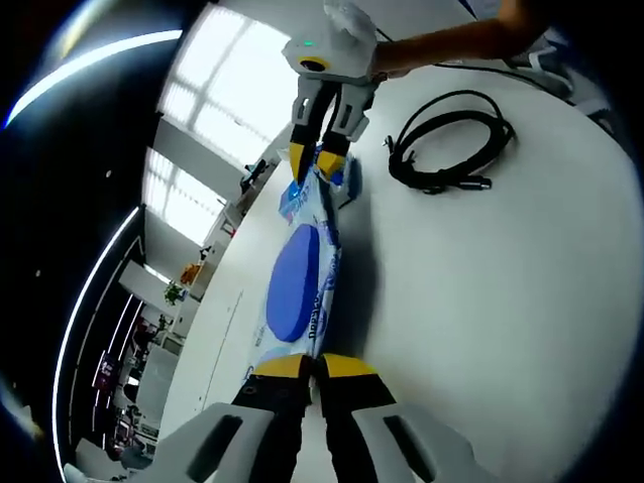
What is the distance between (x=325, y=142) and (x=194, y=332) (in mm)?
801

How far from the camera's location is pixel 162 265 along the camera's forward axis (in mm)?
4769

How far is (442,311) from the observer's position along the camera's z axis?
106 mm

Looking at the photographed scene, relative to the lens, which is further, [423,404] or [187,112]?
[187,112]

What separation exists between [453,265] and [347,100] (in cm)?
19.2

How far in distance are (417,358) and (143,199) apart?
5.456 m

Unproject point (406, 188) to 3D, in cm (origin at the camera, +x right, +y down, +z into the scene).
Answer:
(8.4, -5.4, 19.9)

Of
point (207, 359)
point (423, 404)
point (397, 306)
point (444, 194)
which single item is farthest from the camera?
point (207, 359)

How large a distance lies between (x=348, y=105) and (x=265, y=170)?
2283mm

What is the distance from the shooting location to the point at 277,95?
1.903 metres

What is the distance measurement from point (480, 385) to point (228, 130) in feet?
9.820

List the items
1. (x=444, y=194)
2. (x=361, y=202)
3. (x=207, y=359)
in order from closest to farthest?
(x=444, y=194) < (x=361, y=202) < (x=207, y=359)

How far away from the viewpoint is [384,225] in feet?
0.637

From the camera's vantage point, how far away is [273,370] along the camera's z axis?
84 mm

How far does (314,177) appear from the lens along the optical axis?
0.239 metres

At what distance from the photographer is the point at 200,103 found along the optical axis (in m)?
2.003

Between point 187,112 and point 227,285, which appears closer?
point 227,285

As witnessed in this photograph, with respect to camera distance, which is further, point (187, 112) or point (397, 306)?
point (187, 112)

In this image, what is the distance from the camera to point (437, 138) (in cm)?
19.9

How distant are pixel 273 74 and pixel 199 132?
137.3 cm

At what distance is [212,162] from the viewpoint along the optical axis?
2.663 m

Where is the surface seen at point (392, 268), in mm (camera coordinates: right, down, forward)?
(54, 20, 157)

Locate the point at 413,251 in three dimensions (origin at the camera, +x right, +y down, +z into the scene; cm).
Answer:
(6.8, 0.7, 14.9)
